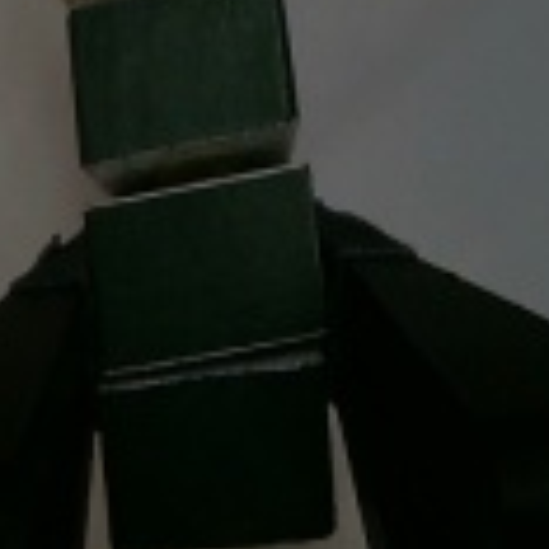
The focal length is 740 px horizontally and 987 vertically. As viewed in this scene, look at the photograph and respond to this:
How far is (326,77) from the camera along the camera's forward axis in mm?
170

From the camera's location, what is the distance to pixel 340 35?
170 millimetres

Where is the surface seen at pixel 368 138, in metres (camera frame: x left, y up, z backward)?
(-0.021, 0.023, -0.171)

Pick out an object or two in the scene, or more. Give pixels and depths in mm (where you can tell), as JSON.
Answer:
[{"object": "green sushi roll", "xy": [180, 77]}, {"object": "white cutting board", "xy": [532, 171], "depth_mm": 171}]

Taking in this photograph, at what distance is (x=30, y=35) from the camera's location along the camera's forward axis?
169 millimetres

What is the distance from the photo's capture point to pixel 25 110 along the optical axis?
6.65 inches

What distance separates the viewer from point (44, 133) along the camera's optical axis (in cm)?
16.9

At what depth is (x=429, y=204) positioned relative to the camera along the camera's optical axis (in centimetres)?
17.1

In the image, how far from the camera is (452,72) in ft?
0.56

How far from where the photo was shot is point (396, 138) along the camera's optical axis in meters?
0.17
